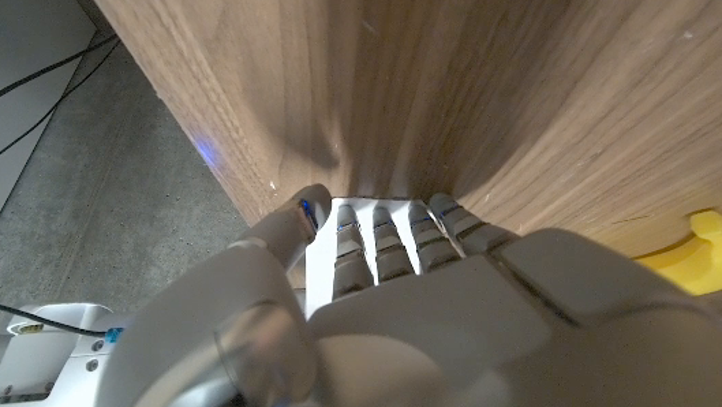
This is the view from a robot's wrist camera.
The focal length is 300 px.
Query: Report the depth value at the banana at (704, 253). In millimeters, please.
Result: The camera is 204 millimeters from the banana at (704, 253).
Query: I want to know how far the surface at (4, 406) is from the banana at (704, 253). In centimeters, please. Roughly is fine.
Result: Around 49 centimeters.
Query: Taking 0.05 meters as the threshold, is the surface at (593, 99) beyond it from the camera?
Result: yep
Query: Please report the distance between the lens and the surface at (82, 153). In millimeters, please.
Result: Roughly 1051 millimeters.
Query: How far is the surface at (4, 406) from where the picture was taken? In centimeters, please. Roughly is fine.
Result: Close to 21 centimeters.
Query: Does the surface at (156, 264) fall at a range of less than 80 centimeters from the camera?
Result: nope
